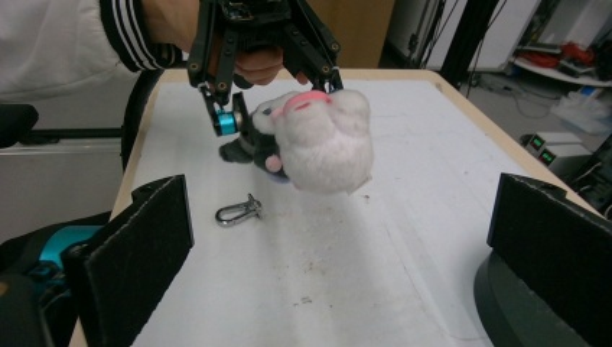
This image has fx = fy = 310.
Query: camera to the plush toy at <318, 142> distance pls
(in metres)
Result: 0.148
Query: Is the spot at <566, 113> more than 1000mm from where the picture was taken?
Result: Yes.
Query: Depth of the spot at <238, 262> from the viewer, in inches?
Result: 11.2
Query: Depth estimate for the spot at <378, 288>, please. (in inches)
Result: 11.0
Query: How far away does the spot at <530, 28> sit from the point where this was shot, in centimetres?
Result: 239.0
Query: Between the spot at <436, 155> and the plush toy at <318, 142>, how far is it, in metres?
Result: 0.342
